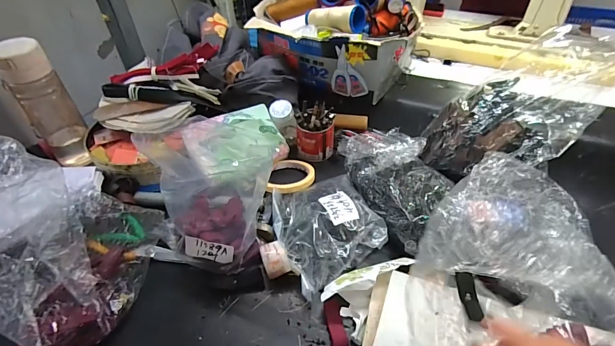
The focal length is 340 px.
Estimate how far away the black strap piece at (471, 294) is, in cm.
36.6
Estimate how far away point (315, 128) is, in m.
0.565
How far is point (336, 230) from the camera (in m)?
0.453
